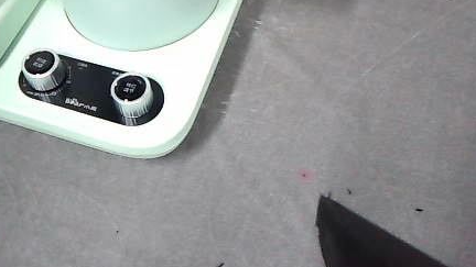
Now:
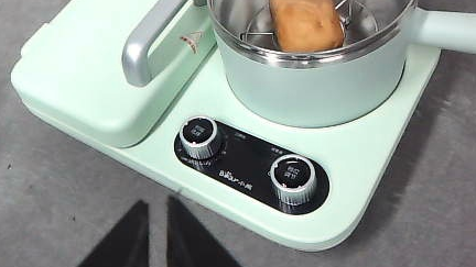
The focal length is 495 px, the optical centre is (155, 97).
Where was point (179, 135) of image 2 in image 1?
[22, 70]
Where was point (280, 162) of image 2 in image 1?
[119, 80]
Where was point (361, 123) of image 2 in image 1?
[187, 41]
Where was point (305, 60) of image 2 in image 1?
out of view
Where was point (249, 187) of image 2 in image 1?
[94, 109]
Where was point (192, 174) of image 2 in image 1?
[39, 106]
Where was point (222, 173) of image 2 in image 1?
[67, 100]
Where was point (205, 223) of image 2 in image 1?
[59, 154]
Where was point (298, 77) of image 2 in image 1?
out of view
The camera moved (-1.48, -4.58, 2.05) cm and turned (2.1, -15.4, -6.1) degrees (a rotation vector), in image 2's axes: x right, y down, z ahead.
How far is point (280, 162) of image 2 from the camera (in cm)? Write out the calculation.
Same point in image 1: (119, 80)
Lens distortion: small
Corrected for the turn = (119, 80) rotated by (-2.1, 15.4, 6.1) degrees = (254, 101)
Shift in y = 101 - 162 = -61 px
Pixels from centre = 101 - 97 = 4 px
Depth = (focal length × move down - pixels from centre × move ahead) / shift = (495 × (-4.58) - 4 × 2.05) / (-61) = (-2267.1 - 8.2) / (-61) = -2275.3 / (-61) = 37.3 cm
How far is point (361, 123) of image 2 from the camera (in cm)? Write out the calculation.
Same point in image 1: (187, 41)
Lens distortion: small
Corrected for the turn = (187, 41) rotated by (-2.1, 15.4, 6.1) degrees = (331, 68)
Shift in y = 68 - 123 = -55 px
Pixels from centre = 68 - 97 = -29 px
Depth = (focal length × move down - pixels from centre × move ahead) / shift = (495 × (-4.58) - (-29) × 2.05) / (-55) = (-2267.1 - (-59.45)) / (-55) = -2207.65 / (-55) = 40.1 cm
